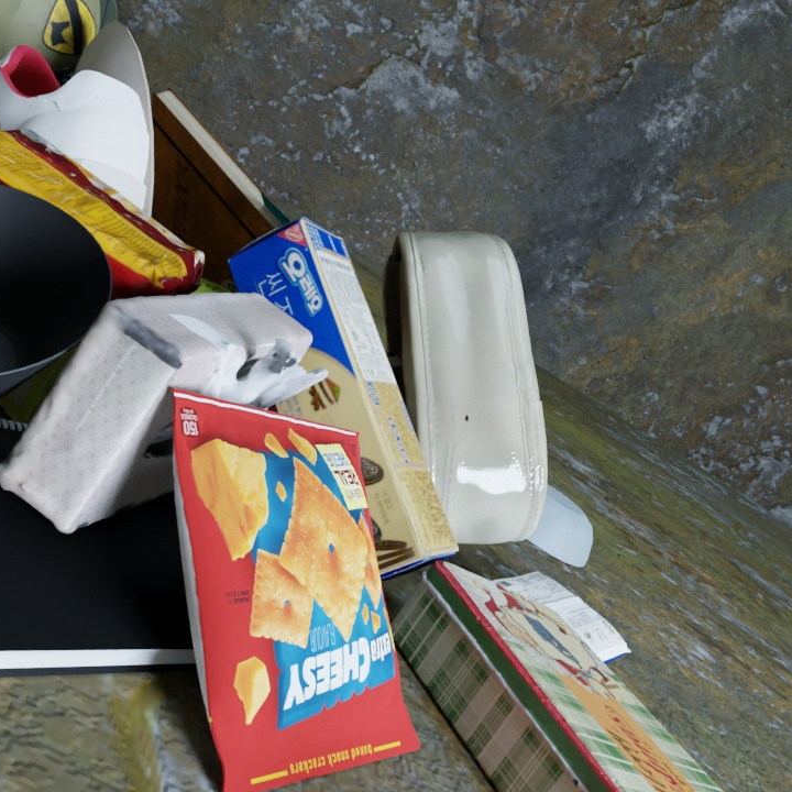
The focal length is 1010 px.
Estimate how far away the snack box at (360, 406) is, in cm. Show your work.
Endpoints: (273, 230), (401, 573)
Physical span: about 21.0 cm
Span in pixels = sqrt((401 - 273)^2 + (573 - 230)^2) = 366 px
Distance = focal length * physical span / span in pixels = 1010 * 21.0 / 366 = 58.0 cm
